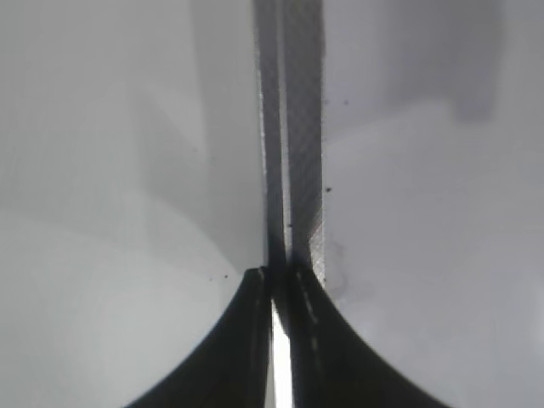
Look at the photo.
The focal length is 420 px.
camera range to the surface at (132, 201) ... 0.121 metres
the surface at (492, 384) vs the surface at (413, 178) farther ... The surface at (492, 384)
Euclidean the surface at (230, 202)–the surface at (168, 330) ... 0.048 metres
Euclidean distance the surface at (413, 178) to the surface at (492, 384) ... 0.080 metres
camera-to-surface at (535, 142) distance ... 0.119 metres
the surface at (230, 202) z-depth ... 0.122 metres
straight-line distance the surface at (535, 142) to the surface at (132, 201) ... 0.116 metres
